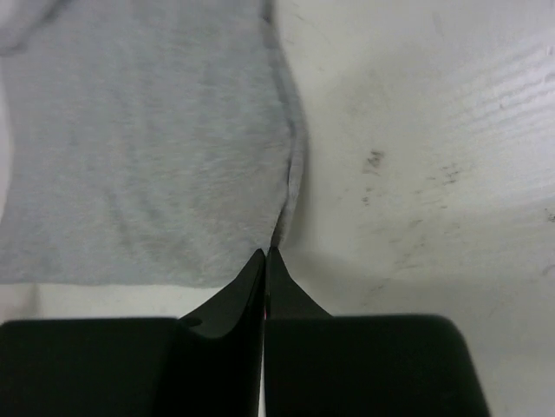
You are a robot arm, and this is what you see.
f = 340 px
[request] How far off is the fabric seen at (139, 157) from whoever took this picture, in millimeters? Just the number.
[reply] 259
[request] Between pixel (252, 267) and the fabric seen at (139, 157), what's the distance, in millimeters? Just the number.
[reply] 181
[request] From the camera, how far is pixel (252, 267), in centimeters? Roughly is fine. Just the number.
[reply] 12
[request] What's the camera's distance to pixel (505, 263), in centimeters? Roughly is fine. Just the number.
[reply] 12
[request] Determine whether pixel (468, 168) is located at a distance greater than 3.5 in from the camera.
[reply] Yes.
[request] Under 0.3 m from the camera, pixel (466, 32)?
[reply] Yes.
